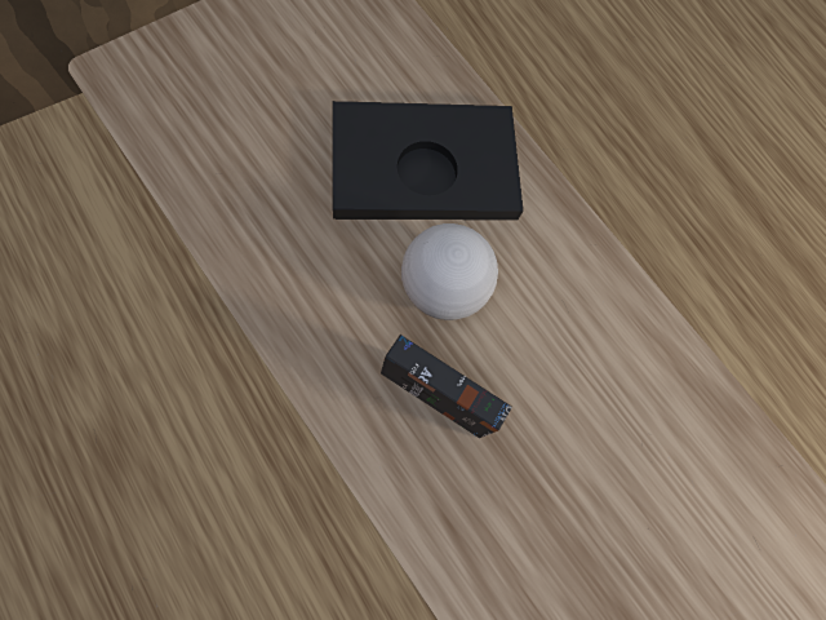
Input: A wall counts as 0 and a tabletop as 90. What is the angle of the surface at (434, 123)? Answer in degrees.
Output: 90
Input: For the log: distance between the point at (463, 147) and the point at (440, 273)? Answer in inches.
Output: 4.5
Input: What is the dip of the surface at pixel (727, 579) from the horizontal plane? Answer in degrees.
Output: 0
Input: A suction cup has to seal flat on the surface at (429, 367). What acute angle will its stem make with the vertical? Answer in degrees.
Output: 0
